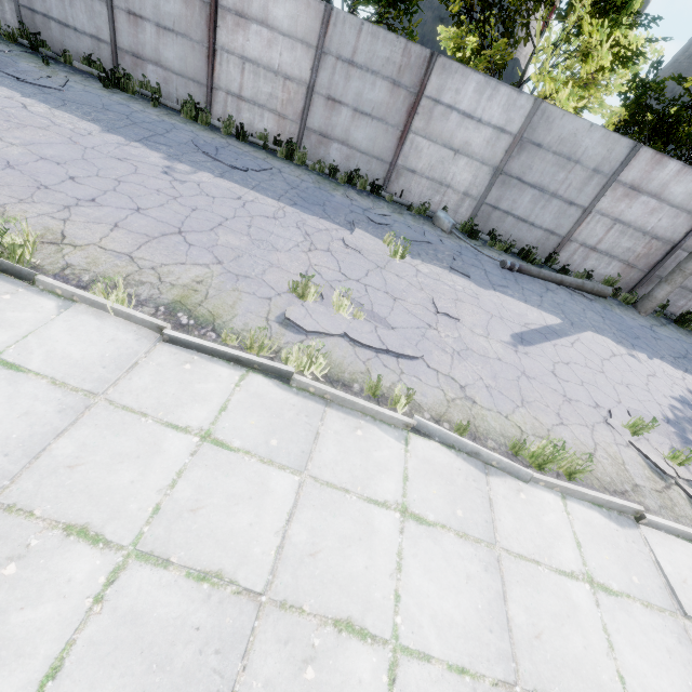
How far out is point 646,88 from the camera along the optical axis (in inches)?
490

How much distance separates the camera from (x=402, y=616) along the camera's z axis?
8.73 ft

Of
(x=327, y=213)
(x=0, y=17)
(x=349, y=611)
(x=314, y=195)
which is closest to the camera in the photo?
(x=349, y=611)

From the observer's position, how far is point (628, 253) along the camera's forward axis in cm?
1108

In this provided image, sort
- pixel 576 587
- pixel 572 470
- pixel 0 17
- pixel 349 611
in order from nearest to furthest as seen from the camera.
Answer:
pixel 349 611 → pixel 576 587 → pixel 572 470 → pixel 0 17

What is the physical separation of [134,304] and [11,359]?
1290mm

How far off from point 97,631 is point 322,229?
708 centimetres

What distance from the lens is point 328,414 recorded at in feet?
12.7

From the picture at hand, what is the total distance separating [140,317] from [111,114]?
8136 mm

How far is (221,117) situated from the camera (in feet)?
35.9

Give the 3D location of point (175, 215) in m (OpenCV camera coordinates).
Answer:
(-2.96, -2.26, 6.00)

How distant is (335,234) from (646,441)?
6.81 meters

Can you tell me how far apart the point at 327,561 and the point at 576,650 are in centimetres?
224

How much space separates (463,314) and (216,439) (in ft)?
17.2

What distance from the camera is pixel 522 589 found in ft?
10.3

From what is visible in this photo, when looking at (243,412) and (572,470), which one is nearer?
(243,412)

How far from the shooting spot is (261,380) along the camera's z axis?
393 cm

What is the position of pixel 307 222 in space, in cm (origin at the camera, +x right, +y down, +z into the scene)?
(-85, -274, 766)

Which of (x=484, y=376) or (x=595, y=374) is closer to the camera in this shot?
(x=484, y=376)

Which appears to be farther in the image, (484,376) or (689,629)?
(484,376)

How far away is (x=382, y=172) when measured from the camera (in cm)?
1107

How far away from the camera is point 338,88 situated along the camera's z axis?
32.8 feet

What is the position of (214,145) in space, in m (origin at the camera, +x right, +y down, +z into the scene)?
(-3.59, -5.48, 9.46)
